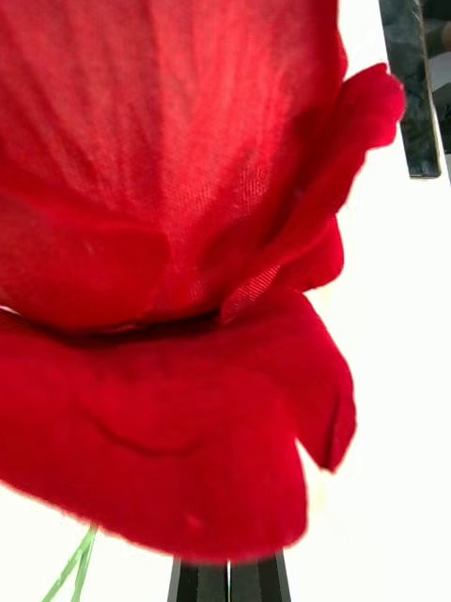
<question>depth of the surface at 50,584
In inches, please.</question>
<answer>8.6</answer>
<question>Let me know the depth of the surface at 318,499. In inches, please.</question>
<answer>9.9</answer>
<question>How much farther off is the surface at 411,87 than the surface at 62,541 (inches)?</question>
<answer>4.2</answer>
<question>Based on this photo, what's the distance between the surface at 318,499 and the surface at 411,87 (inches)?</question>
<answer>13.9</answer>
